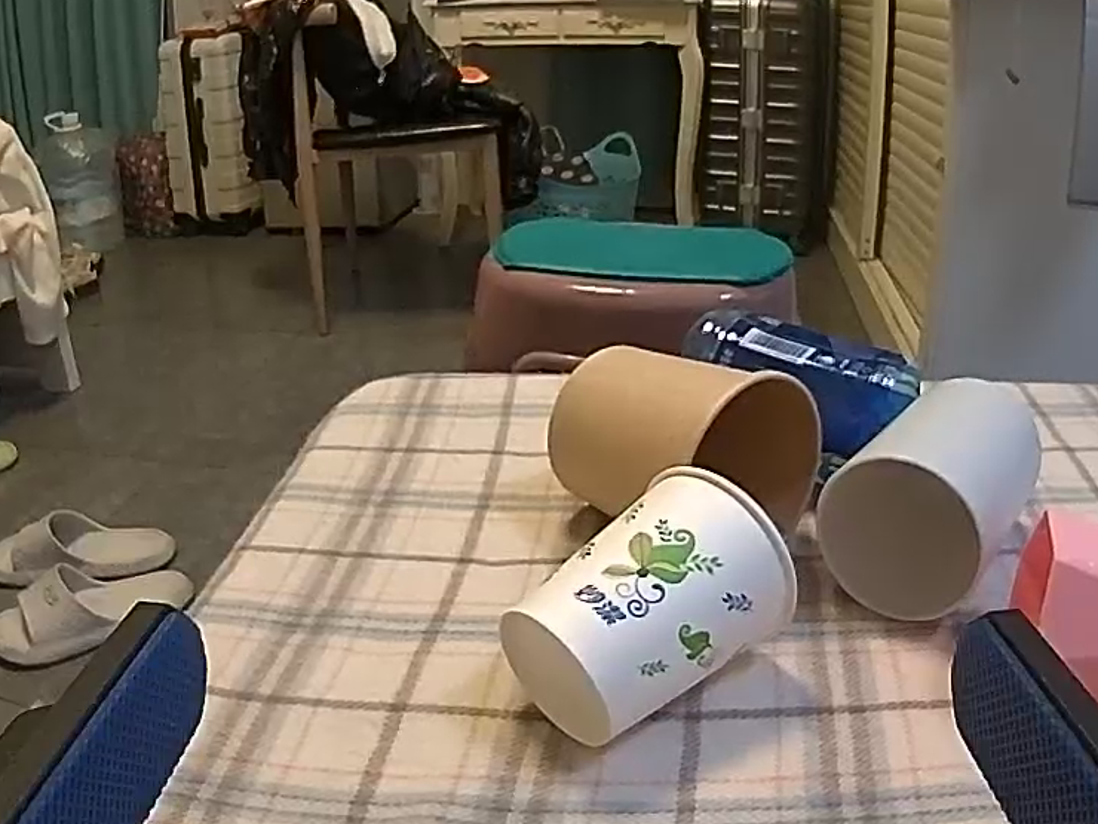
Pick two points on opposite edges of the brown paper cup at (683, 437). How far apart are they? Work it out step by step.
Physical size: about 11.6 cm
Edges: (549, 424), (819, 452)
Size in the image = sqrt((819 - 549)^2 + (452 - 424)^2) = 271 px
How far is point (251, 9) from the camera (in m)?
1.800
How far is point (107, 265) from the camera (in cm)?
253.5
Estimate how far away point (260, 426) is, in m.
1.586
